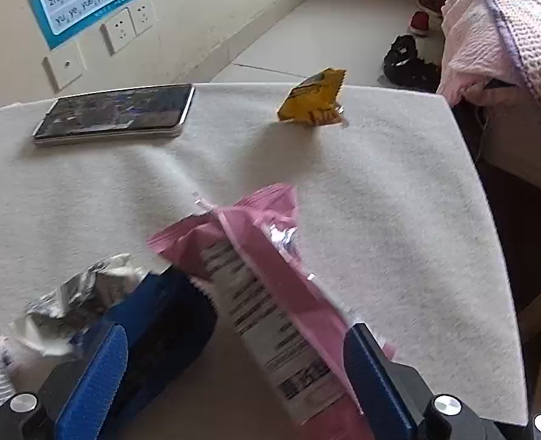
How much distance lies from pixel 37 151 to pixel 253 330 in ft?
0.975

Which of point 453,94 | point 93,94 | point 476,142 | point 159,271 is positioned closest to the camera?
point 159,271

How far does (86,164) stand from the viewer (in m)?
0.291

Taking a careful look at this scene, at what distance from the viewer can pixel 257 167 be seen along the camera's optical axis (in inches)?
10.91

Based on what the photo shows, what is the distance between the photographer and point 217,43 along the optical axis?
1.171 metres

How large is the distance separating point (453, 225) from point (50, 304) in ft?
0.830

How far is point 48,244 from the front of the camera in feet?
0.785

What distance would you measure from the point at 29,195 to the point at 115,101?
0.412 feet

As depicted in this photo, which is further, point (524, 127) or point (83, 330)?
point (524, 127)

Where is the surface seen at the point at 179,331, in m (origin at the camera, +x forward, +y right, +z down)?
(0.163, -0.041, 0.051)

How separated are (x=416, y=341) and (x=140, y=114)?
0.944 ft

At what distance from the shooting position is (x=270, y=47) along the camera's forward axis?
1.352 m

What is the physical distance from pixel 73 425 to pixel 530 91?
1.408 feet

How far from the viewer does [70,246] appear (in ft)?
0.780

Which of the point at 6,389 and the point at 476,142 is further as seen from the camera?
the point at 476,142

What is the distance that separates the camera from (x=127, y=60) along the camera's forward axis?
0.837 metres

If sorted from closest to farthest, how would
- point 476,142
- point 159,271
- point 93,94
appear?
point 159,271
point 93,94
point 476,142

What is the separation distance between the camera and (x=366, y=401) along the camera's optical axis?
88 millimetres

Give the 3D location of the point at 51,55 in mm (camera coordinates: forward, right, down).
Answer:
(624, -443, -350)

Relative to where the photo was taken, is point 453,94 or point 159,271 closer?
point 159,271

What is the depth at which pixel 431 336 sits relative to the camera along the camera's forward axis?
191 mm

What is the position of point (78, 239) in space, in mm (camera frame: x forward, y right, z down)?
(241, -136, 13)

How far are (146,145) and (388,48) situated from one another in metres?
1.360
